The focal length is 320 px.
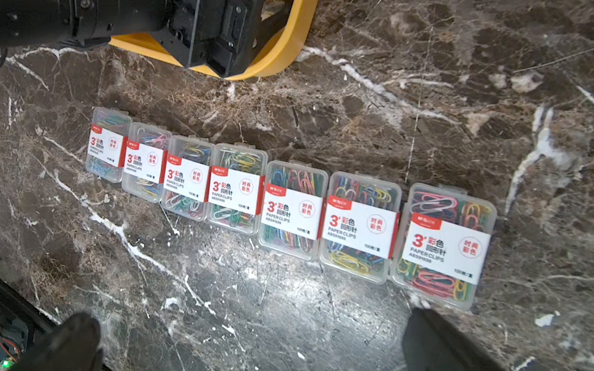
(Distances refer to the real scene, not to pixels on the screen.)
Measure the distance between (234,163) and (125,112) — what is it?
155 millimetres

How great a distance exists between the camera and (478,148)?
24.6cm

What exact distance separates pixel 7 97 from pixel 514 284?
614 mm

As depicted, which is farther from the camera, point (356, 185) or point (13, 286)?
point (13, 286)

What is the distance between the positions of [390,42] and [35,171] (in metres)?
0.467

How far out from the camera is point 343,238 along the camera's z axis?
25.7 cm

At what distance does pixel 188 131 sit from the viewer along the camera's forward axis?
319 mm

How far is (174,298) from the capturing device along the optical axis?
35.1 cm

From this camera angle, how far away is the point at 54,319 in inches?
16.68

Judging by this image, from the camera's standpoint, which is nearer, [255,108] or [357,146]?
[357,146]

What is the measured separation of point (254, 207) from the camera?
0.910ft

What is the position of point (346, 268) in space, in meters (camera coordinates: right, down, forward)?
(0.035, 0.057, 0.264)

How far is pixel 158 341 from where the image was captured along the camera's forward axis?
1.200 ft

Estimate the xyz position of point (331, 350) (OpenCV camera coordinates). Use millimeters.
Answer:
(27, 129, 302)

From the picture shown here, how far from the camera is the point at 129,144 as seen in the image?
1.026ft

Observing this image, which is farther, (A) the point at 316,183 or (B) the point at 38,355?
(A) the point at 316,183

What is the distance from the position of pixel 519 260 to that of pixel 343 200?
0.394 ft

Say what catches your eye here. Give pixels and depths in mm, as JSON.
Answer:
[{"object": "tabletop", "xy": [542, 56], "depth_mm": 227}]
